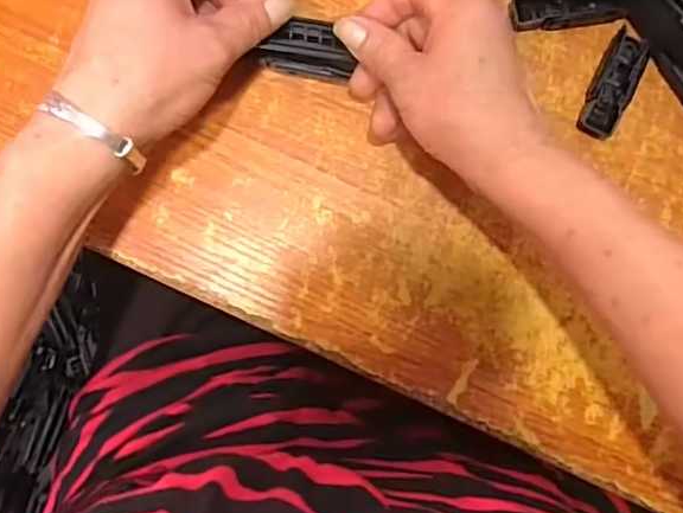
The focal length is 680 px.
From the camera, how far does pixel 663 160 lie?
387mm

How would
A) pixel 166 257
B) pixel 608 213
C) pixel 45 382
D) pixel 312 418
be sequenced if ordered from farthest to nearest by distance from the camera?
1. pixel 45 382
2. pixel 312 418
3. pixel 166 257
4. pixel 608 213

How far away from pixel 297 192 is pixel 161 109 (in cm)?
10.3

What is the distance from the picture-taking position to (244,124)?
0.374 m

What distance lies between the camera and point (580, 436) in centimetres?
37.7

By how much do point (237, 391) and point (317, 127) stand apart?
0.572ft

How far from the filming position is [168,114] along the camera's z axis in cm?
29.5

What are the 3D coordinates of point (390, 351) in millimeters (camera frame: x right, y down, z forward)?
(26, 49, 374)

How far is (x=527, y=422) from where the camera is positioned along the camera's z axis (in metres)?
0.376

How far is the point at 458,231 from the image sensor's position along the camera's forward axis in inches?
14.91

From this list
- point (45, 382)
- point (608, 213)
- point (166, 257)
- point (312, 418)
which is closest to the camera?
point (608, 213)

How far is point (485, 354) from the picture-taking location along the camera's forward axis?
1.235 ft

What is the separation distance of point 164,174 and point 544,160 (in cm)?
20.1

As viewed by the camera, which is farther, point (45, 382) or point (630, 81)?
point (45, 382)

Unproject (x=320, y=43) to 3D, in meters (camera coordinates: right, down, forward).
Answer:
(-0.011, -0.113, 0.348)

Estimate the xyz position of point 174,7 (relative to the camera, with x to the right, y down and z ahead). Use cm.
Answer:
(-7.4, -11.0, 28.9)

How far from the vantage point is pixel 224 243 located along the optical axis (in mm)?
369

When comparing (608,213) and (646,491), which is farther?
(646,491)

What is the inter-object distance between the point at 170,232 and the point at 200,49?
0.112m

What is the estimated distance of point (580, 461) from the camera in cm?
37.7

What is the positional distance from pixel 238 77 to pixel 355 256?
12.0cm

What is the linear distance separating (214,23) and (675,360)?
24.3cm

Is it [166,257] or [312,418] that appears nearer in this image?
[166,257]
